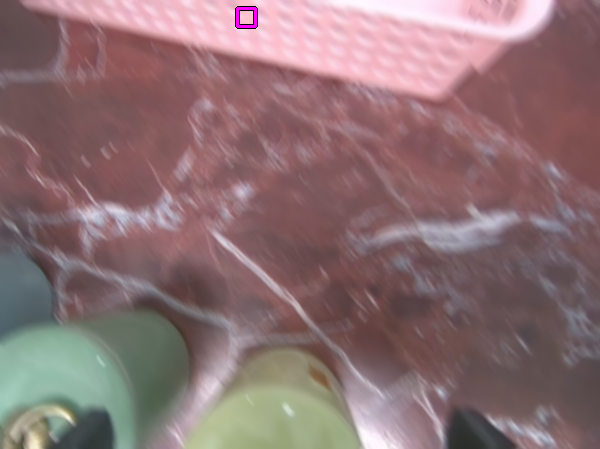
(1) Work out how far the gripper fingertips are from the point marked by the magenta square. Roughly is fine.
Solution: around 19 centimetres
